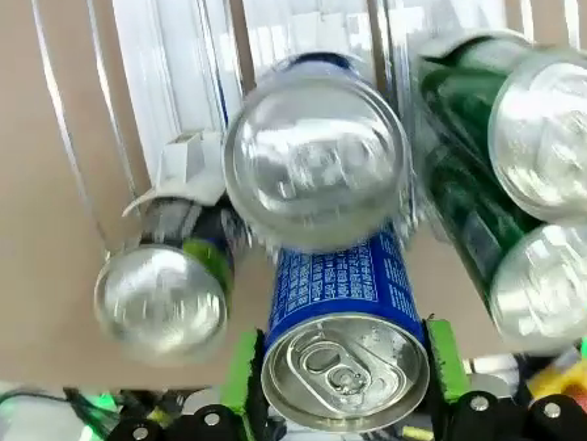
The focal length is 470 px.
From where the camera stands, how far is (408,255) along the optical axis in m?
0.30

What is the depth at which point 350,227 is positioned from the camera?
0.14 meters

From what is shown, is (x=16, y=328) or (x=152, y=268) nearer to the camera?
(x=152, y=268)

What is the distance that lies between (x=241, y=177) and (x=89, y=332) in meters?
0.27

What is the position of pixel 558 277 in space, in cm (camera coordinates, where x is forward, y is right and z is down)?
(14.3, 9.0, 1.9)

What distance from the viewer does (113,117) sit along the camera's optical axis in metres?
0.27

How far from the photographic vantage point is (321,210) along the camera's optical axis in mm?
134

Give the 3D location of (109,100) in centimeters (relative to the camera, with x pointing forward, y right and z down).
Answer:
(26.9, -11.3, -7.4)

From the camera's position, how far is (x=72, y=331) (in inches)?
13.49

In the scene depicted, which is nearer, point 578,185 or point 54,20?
point 578,185

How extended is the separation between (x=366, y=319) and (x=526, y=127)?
7.3cm

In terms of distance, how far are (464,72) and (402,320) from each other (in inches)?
3.77

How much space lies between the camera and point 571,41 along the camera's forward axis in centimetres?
23.4

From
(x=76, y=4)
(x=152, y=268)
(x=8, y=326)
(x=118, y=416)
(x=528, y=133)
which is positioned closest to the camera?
(x=528, y=133)

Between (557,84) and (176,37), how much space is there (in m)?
0.20

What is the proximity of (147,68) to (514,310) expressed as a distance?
0.736ft

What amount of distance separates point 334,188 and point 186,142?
0.14 metres

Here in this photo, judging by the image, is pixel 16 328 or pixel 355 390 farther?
pixel 16 328

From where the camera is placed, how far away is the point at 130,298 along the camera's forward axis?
6.80 inches

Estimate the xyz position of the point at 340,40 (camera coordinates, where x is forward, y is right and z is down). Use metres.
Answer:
(0.243, 0.024, -0.098)

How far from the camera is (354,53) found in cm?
24.5

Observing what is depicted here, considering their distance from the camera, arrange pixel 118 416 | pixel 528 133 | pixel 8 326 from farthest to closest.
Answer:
pixel 118 416 > pixel 8 326 > pixel 528 133

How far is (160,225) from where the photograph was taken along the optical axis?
0.638ft
